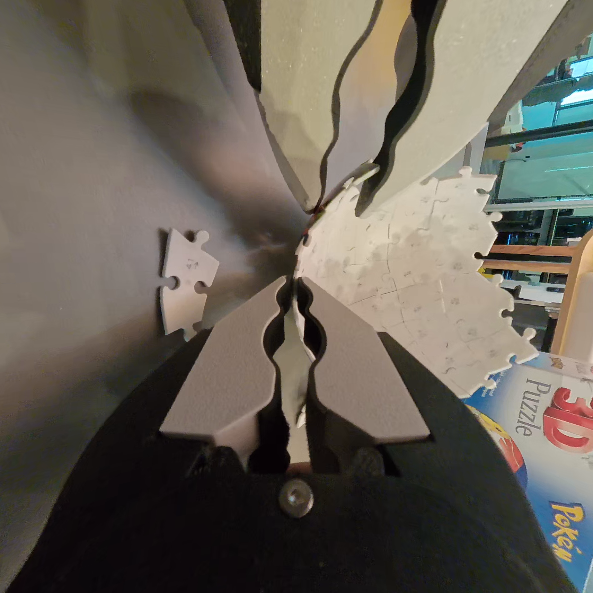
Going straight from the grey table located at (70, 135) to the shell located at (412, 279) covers 17.5cm.
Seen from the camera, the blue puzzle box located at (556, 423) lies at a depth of 22.8cm.
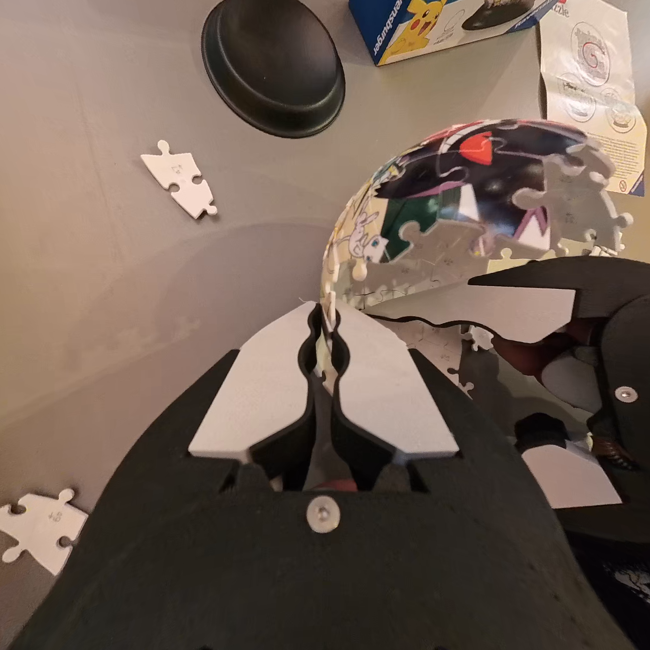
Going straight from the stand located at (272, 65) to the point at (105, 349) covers 18.8cm.
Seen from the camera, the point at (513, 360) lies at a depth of 17.3cm.
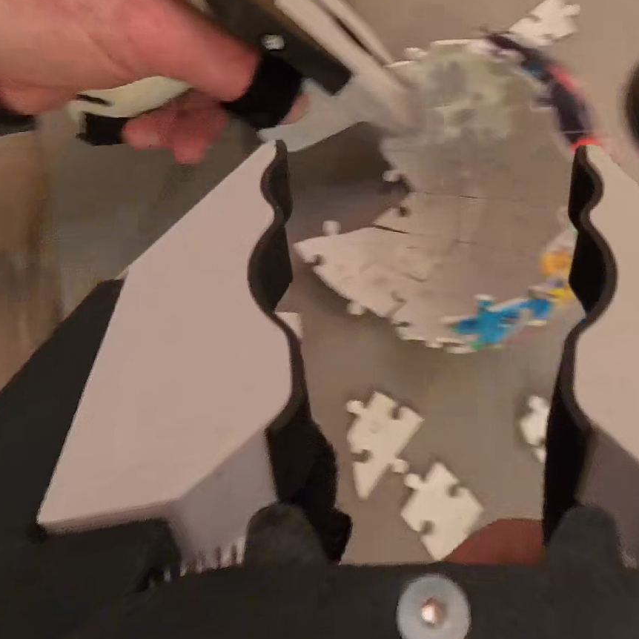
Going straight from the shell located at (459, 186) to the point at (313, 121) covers 7.4cm.
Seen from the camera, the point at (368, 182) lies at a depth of 29.5cm.
